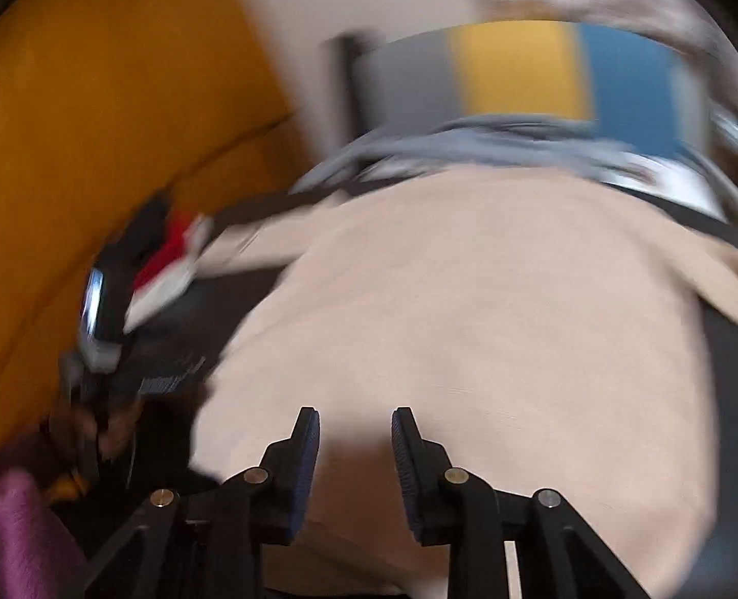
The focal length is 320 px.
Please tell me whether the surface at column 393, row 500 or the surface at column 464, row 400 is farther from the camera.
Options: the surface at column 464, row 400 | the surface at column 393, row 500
the surface at column 464, row 400
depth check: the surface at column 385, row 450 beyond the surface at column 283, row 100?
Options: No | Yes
No
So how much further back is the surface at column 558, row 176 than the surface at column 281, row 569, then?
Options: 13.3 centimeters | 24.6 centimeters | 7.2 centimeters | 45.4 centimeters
24.6 centimeters
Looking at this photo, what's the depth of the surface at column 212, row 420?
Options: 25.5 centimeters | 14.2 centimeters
25.5 centimeters
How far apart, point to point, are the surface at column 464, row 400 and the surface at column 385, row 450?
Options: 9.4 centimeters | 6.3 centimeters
6.3 centimeters
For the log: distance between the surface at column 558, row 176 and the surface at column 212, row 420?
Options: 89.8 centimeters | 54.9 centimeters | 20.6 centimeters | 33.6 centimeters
54.9 centimeters
